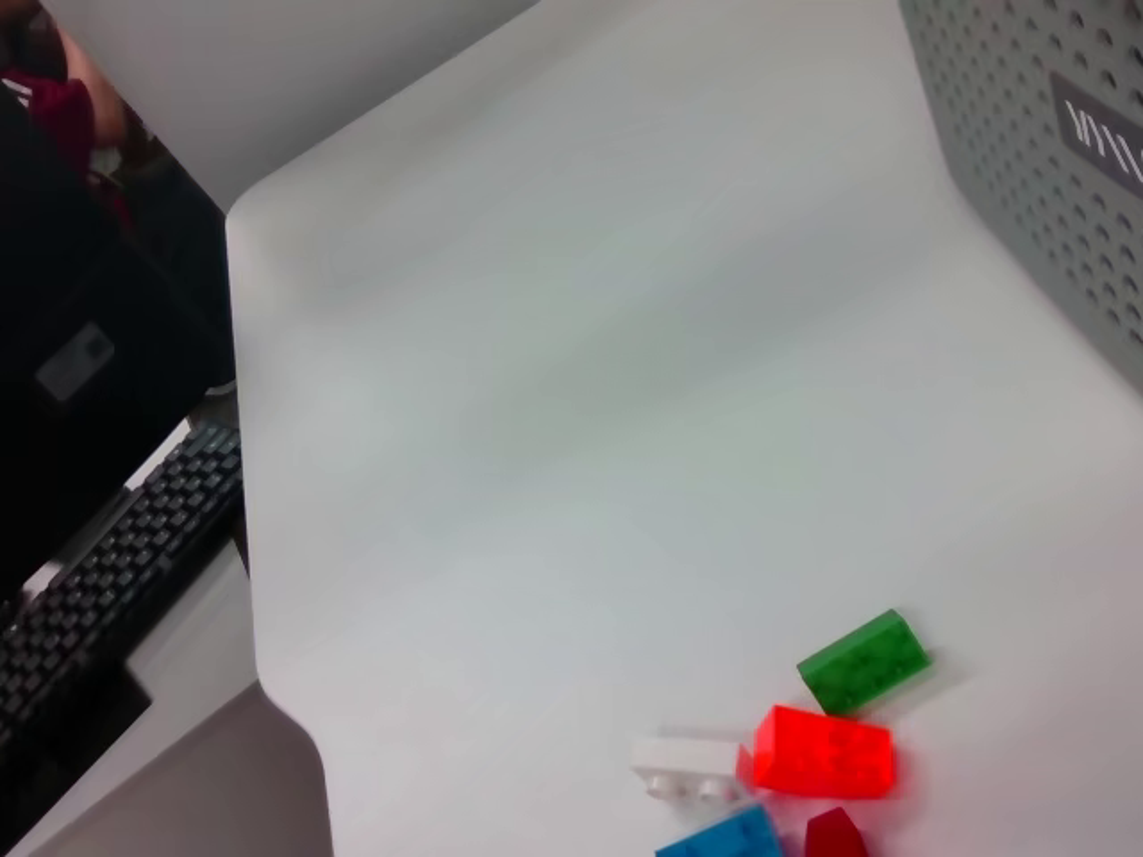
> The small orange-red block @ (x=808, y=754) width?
2.0 centimeters
